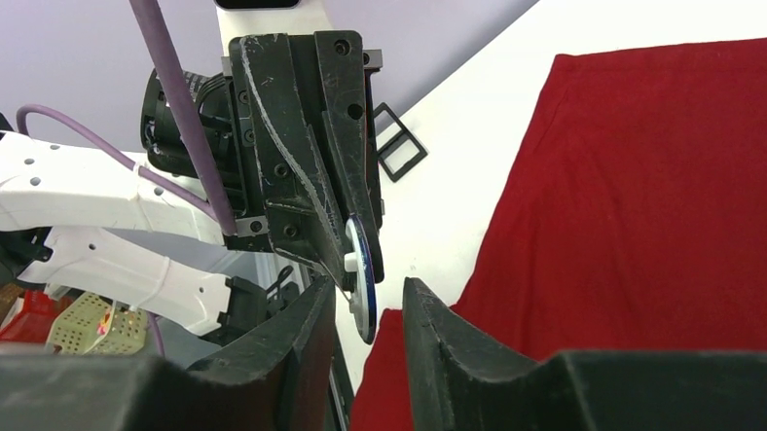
- the dark-red soft-cloth short-sleeved garment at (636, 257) side relative to gripper (left/right): right
- forward fingertip travel left to the dark-red soft-cloth short-sleeved garment: 15.7 cm
